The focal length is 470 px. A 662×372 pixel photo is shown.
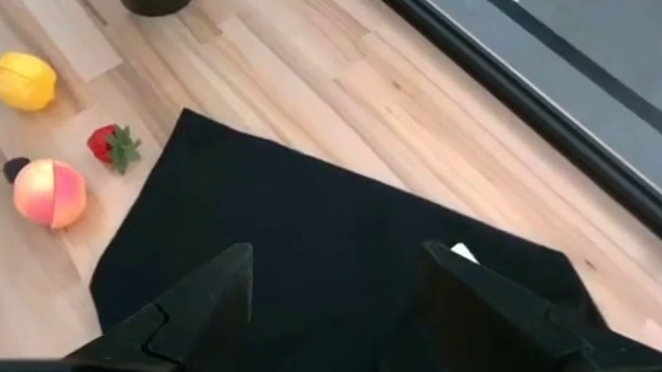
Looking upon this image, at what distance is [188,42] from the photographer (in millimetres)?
457

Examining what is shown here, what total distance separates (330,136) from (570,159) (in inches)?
8.54

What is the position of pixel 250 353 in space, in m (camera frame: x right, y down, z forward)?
(-0.058, 0.121, 0.338)

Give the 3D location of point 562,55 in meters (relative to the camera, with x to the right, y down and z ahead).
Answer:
(0.772, -0.435, 1.615)

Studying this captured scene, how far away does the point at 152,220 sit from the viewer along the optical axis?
14.75 inches

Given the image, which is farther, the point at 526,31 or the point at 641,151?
the point at 526,31

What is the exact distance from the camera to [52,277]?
0.352 metres

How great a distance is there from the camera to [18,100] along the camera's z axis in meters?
0.385

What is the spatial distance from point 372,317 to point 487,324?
0.944ft

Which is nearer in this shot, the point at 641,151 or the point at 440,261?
the point at 440,261

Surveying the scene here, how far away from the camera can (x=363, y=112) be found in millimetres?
440

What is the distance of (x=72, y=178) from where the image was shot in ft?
1.156

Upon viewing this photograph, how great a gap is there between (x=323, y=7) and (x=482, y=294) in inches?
18.02

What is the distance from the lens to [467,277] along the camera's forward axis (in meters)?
0.088

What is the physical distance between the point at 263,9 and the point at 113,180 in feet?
0.761

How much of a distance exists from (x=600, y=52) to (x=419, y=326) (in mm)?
1628

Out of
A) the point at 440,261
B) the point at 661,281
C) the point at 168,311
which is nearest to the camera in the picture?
the point at 168,311

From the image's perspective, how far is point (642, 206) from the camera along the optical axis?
16.10 inches

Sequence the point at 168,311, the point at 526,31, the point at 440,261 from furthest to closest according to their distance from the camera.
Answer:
the point at 526,31 > the point at 440,261 > the point at 168,311

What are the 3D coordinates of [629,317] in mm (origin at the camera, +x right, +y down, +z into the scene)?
(232, 102, 381)

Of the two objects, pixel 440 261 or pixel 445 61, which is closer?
pixel 440 261

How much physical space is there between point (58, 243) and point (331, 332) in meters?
0.228

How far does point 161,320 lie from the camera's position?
0.218ft
